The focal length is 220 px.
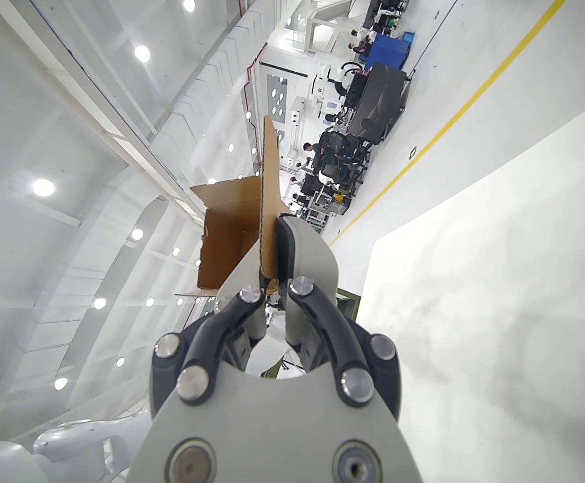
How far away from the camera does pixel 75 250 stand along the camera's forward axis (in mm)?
3467

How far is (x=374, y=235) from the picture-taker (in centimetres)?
278.8

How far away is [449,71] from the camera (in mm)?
2107

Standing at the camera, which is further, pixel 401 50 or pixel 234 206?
pixel 401 50

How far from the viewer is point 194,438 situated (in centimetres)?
4.9

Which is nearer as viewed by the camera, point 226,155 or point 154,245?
point 154,245

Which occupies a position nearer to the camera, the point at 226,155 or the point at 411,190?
the point at 411,190

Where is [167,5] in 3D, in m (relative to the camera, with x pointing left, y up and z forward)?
(1.994, 4.109, 3.518)

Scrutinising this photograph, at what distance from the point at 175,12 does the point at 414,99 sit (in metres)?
4.496

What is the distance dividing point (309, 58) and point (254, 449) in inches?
316.15

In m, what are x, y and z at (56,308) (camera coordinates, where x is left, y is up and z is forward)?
(3.626, -1.173, 3.362)

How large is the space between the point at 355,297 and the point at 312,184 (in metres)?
4.121

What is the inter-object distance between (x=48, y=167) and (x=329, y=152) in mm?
4653

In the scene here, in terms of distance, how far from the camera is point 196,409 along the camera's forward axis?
0.177 ft

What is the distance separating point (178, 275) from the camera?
235.82 inches

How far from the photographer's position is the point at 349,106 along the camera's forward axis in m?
3.824

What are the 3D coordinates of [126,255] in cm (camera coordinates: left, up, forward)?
(314.9, -40.0, 440.2)

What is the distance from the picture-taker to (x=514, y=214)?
0.852 feet

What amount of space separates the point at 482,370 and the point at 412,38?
21.107ft

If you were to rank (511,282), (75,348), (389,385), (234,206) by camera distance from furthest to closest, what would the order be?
(75,348), (511,282), (234,206), (389,385)

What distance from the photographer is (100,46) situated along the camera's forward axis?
2.838 meters

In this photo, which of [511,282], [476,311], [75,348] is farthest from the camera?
[75,348]

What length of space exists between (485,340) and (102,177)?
4.935 m
